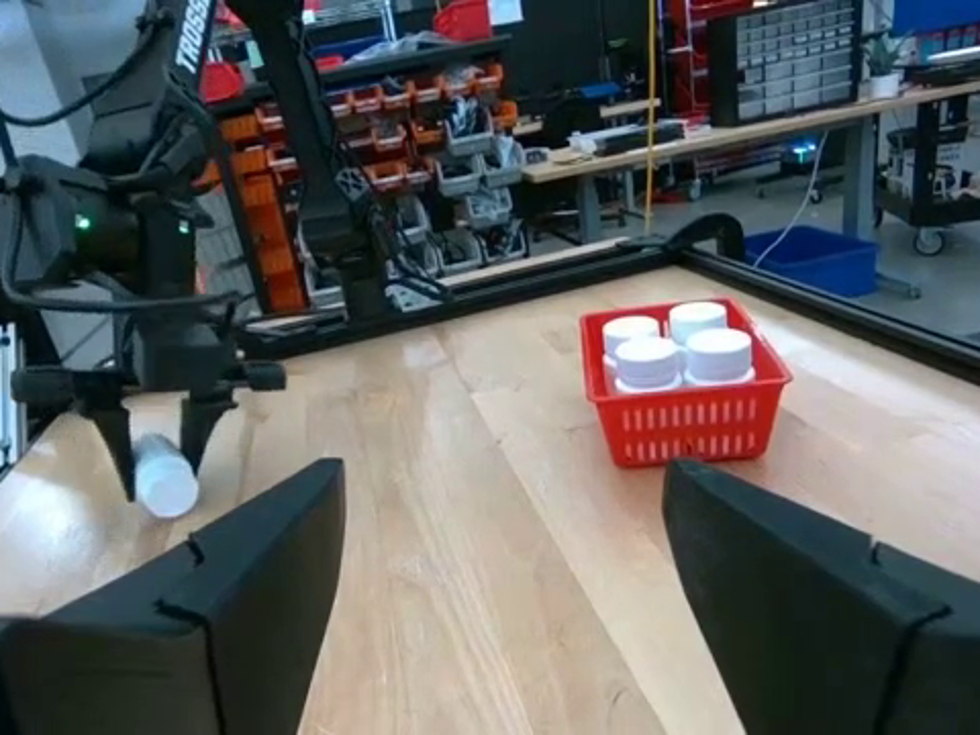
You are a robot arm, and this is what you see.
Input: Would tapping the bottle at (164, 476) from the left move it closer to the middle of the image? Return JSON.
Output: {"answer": "yes"}
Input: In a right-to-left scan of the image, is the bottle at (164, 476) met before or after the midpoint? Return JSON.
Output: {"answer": "after"}
